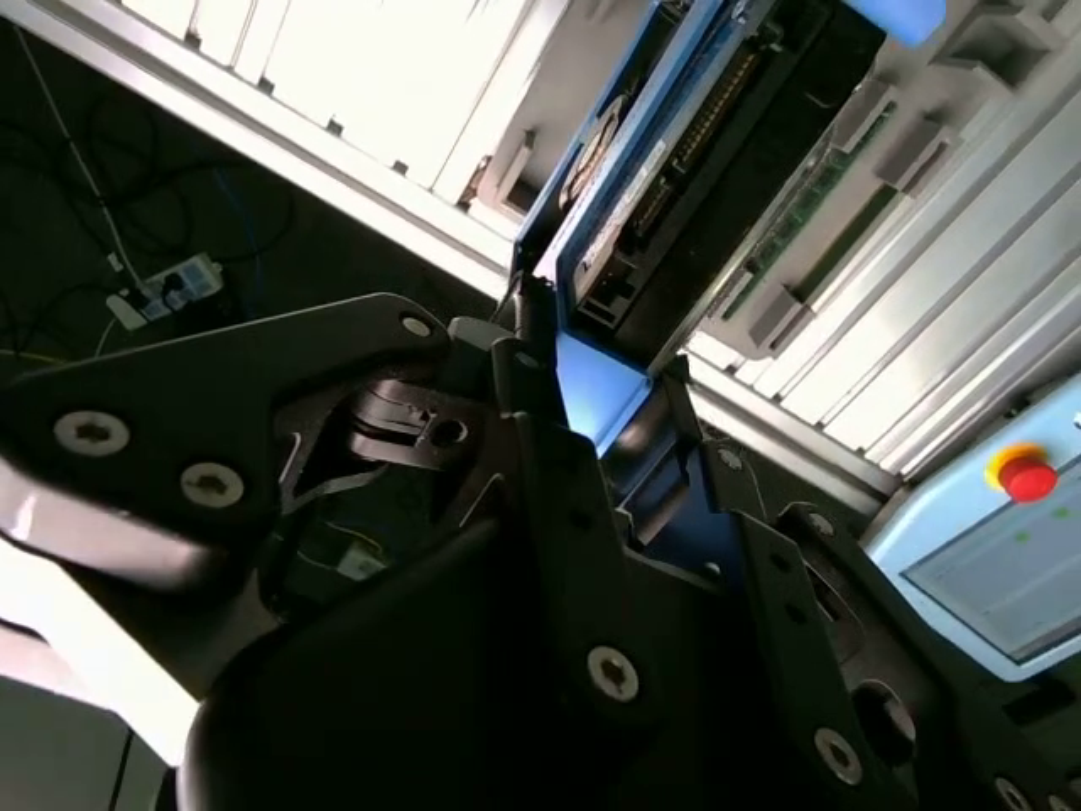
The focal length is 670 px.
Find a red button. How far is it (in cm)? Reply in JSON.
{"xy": [1026, 477], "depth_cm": 40.5}
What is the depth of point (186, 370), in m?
0.08
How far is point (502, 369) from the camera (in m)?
0.11
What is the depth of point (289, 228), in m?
1.20
